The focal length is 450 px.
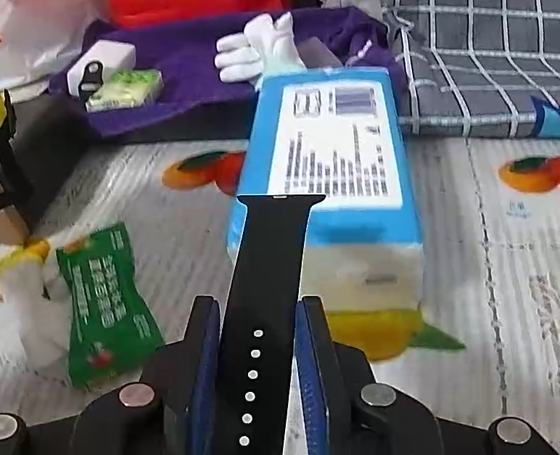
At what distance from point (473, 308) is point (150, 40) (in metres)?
0.472

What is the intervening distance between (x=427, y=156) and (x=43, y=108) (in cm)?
30.9

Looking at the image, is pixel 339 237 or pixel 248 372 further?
pixel 339 237

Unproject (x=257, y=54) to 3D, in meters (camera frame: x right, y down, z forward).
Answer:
(-0.021, -0.168, 0.410)

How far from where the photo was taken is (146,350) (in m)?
0.221

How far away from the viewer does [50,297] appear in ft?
0.870

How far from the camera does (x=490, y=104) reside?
0.304 metres

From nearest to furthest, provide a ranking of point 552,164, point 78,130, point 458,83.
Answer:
point 552,164 < point 458,83 < point 78,130

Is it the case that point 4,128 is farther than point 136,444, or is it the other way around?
point 4,128

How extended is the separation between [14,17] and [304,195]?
499 mm

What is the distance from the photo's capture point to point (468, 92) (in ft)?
1.044

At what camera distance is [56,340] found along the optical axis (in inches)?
9.36

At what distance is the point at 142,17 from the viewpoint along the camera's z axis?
1.676 feet

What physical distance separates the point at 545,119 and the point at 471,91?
64 millimetres

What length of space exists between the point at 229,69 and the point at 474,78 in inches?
9.06

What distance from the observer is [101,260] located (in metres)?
0.280

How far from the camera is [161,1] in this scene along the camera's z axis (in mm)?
490

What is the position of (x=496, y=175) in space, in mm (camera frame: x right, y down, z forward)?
(151, -34, 283)

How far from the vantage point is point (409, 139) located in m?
0.324

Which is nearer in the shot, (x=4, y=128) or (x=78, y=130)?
(x=4, y=128)

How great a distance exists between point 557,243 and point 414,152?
0.124 metres

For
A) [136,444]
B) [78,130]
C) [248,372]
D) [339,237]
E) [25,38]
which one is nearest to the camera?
[136,444]

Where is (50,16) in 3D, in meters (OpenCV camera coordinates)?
(-0.293, -0.267, 0.469)
